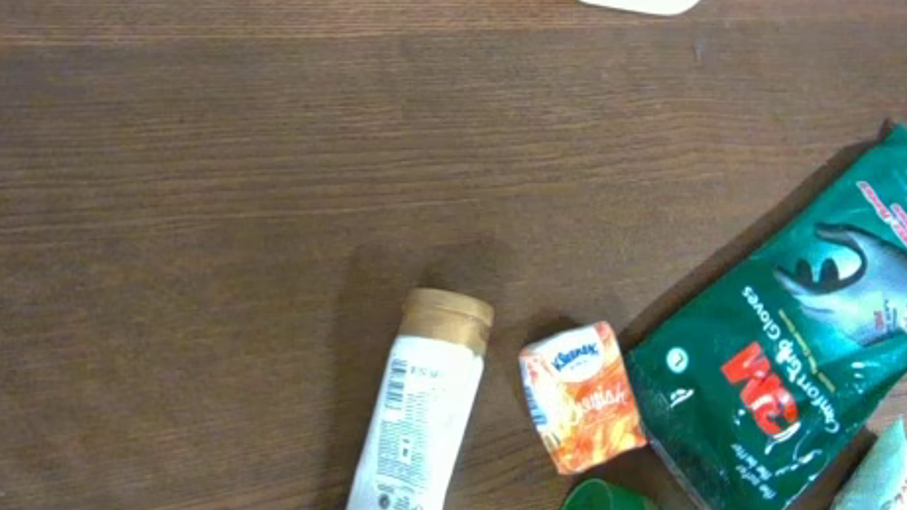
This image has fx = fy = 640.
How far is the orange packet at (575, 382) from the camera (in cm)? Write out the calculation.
Real size ≈ 7.4 cm
Endpoints: (559, 333), (601, 460)
Size in pixels = sqrt((601 - 559)^2 + (460 - 333)^2) = 134 px
Distance = focal length * real size / size in pixels = 640 * 7.4 / 134 = 35.3 cm
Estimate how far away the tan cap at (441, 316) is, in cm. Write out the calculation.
Real size ≈ 4.6 cm
Endpoints: (403, 307), (489, 329)
Size in pixels = sqrt((489 - 403)^2 + (329 - 307)^2) = 89 px
Distance = focal length * real size / size in pixels = 640 * 4.6 / 89 = 33.1 cm
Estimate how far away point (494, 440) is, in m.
0.37
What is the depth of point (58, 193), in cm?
32.5
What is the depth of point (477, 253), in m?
0.38
